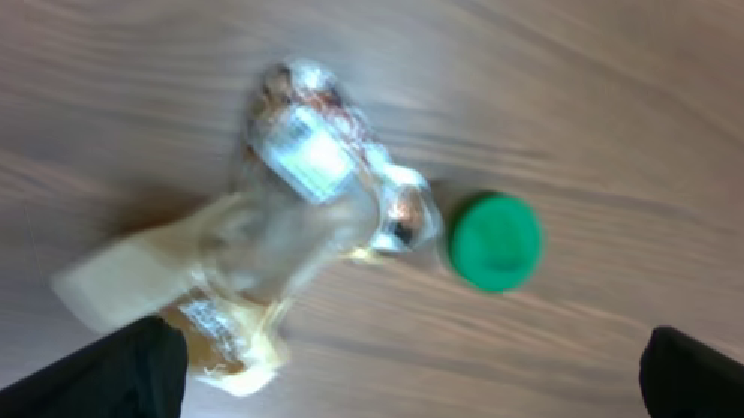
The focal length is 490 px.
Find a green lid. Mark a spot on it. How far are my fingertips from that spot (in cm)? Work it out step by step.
Where the fingertips would meet: pixel (404, 347), depth ~ 9.5 cm
Green lid: pixel (494, 240), depth ~ 30.6 cm
Ahead = object depth - fingertip depth = 30.6 - 9.5 = 21.1 cm
Right of the fingertips ~ 5.5 cm
Down from the fingertips ~ 0.7 cm
Straight-line distance = sqrt(ahead**2 + right**2 + down**2) = sqrt(21.1**2 + 5.5**2 + 0.7**2) = 21.8 cm
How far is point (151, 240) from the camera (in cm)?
30.9
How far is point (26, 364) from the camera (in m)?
0.298
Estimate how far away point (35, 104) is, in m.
0.282
